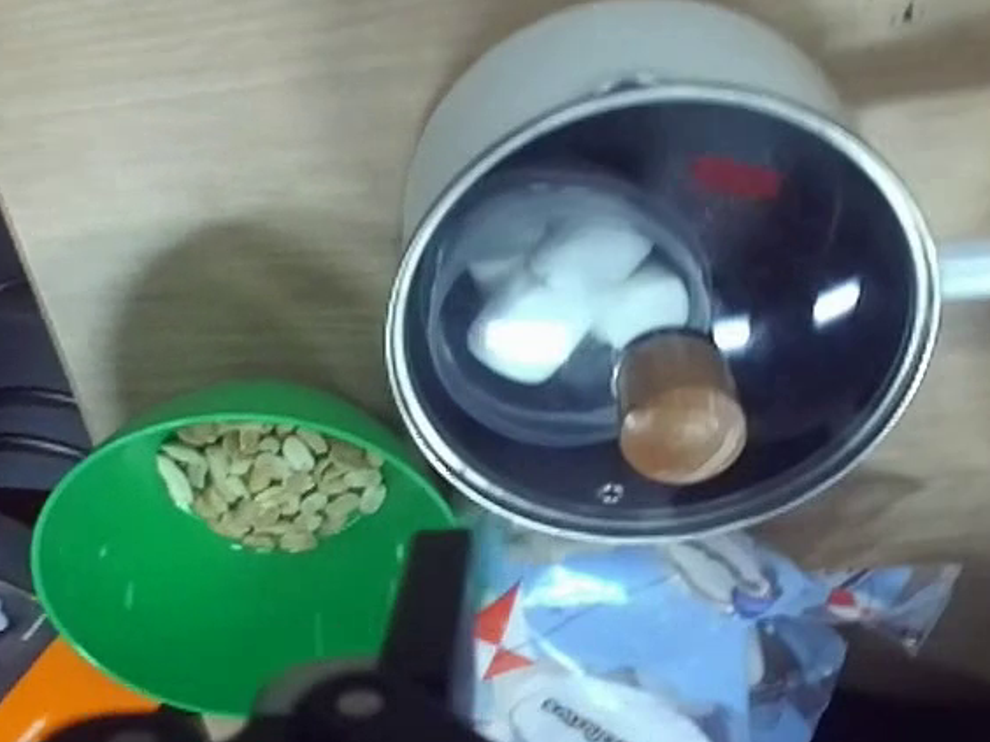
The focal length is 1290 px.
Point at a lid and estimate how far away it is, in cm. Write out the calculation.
Location: (667, 292)
Endpoints: (392, 313), (932, 313)
Apparent span = 932 - 392 = 540 px
Real span: about 16.0 cm
Depth = focal length * real span / apparent span = 1290 * 16.0 / 540 = 38.2 cm
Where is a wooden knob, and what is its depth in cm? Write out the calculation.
Location: (683, 432)
Endpoints: (678, 331), (683, 482)
Apparent span = sqrt((683 - 678)^2 + (482 - 331)^2) = 151 px
Real span: about 4.2 cm
Depth = focal length * real span / apparent span = 1290 * 4.2 / 151 = 35.9 cm
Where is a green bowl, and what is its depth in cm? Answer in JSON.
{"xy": [192, 613], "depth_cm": 49.5}
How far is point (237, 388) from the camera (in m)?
0.458
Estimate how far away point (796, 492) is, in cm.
42.0
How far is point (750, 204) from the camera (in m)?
0.380
